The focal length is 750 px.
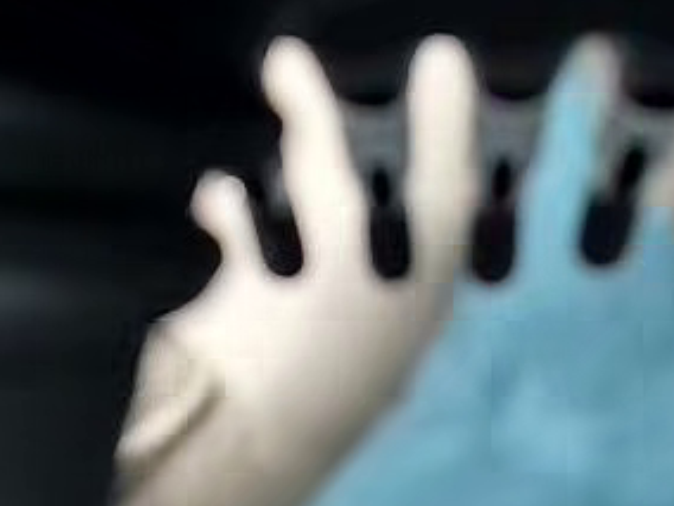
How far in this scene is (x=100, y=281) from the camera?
11.5cm

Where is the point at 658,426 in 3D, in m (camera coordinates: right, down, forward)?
(0.212, 0.112, 0.461)

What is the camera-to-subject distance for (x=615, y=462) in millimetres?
448

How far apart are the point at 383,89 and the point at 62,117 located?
5.1cm

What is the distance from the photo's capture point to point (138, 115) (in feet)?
0.257

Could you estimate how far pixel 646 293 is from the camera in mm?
470

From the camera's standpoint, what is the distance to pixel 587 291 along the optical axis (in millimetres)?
458

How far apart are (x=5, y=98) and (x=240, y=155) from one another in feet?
0.106

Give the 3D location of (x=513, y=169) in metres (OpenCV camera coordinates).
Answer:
(0.033, -0.015, 0.140)

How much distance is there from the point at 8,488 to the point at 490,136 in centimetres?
10.4

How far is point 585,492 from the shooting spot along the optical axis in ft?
1.447

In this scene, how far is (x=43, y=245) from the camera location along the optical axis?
4.34 inches

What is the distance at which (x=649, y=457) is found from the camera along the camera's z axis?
454mm

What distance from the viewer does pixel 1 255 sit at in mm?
110

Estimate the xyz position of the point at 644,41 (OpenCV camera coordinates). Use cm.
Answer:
(3.6, -2.5, 9.0)
